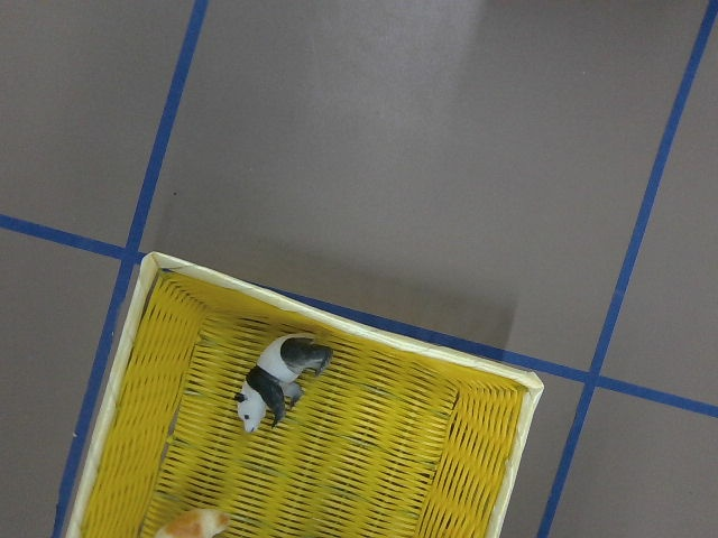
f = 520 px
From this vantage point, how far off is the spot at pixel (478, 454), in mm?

400 mm

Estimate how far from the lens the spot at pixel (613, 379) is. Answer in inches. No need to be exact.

18 in

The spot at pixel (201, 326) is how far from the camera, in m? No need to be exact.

0.41 m

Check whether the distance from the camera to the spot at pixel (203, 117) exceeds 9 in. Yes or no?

yes

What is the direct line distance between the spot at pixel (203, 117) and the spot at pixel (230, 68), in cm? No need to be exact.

4 cm

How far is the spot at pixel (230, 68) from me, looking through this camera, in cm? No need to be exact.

41 cm

